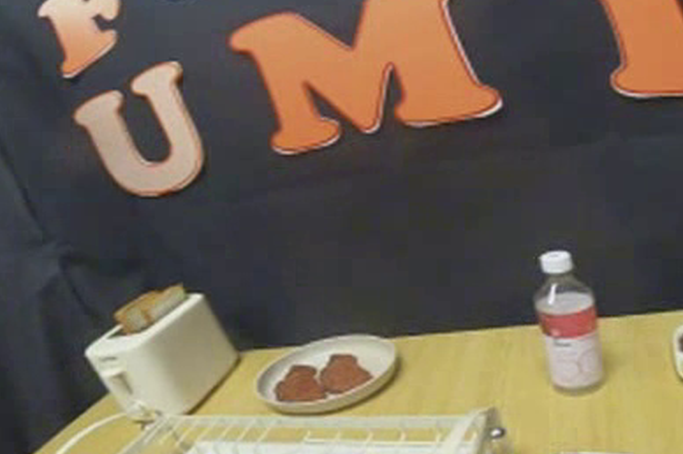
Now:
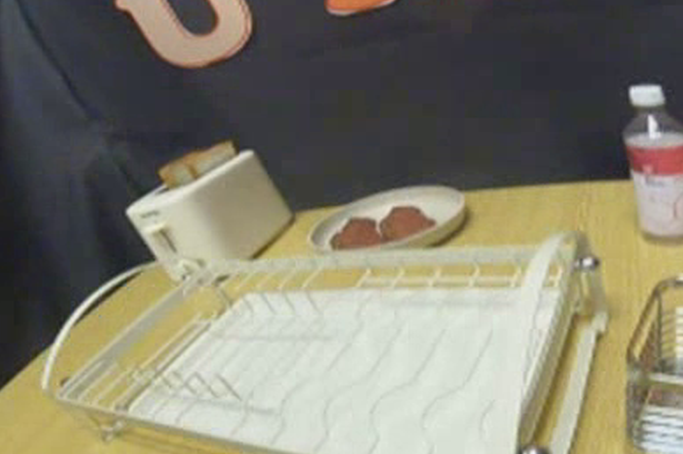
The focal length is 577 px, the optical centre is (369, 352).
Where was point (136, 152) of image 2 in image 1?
[89, 276]
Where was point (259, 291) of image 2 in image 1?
[212, 440]
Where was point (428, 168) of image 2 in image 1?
[363, 313]
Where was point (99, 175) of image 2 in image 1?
[53, 297]
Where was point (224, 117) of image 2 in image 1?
[175, 248]
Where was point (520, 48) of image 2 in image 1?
[448, 199]
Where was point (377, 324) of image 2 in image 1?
out of view
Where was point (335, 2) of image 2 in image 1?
[280, 140]
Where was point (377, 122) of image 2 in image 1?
[316, 265]
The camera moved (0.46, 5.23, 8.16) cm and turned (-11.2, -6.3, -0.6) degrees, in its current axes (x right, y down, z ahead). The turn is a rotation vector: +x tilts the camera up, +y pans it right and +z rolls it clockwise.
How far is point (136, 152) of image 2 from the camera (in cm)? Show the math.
In image 1: (89, 276)
Lens distortion: too large to triangulate
Estimated depth ≈ 103.6 cm
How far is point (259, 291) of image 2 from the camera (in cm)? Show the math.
In image 1: (212, 440)
Lens distortion: too large to triangulate
Estimated depth ≈ 68.5 cm
